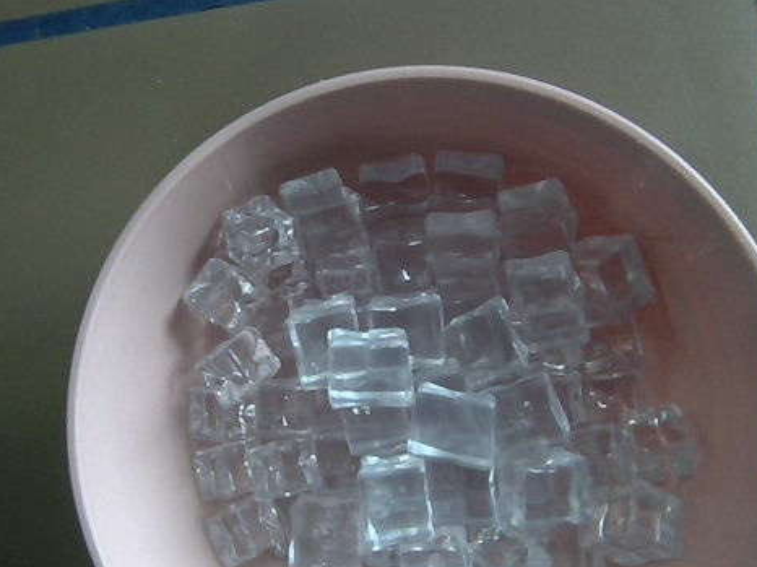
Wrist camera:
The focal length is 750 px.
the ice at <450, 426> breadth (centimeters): 2.7
